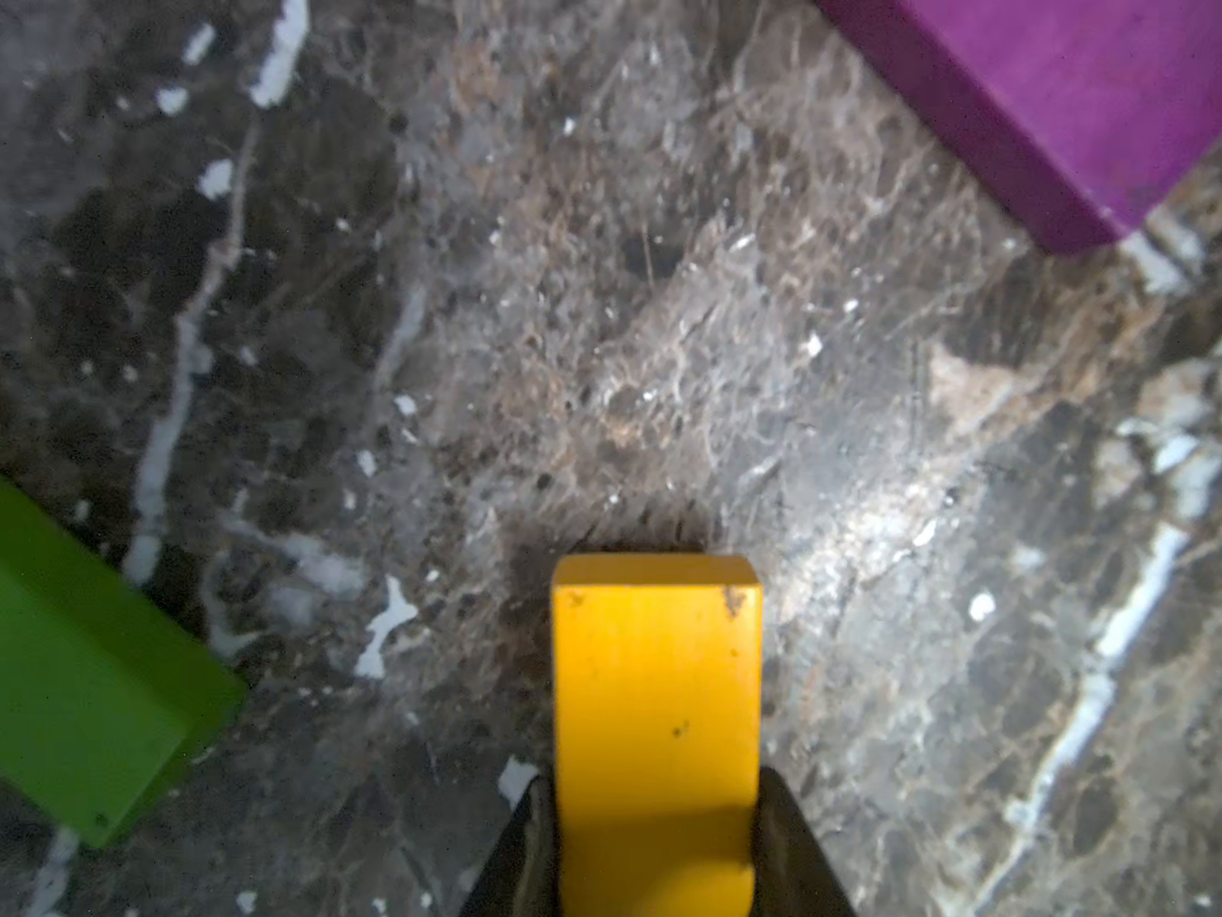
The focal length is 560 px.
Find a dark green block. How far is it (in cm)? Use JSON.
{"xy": [37, 658], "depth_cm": 8.9}
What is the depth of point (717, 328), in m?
0.09
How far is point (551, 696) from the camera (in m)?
0.10
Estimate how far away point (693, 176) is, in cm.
9.0
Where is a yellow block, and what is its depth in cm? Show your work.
Position in the image: (653, 617)
Edge pixels: (556, 772), (758, 772)
Size in pixels = 758 - 556 = 202 px
Actual size ≈ 2.9 cm
Distance = focal length * actual size / size in pixels = 560 * 2.9 / 202 = 8.0 cm
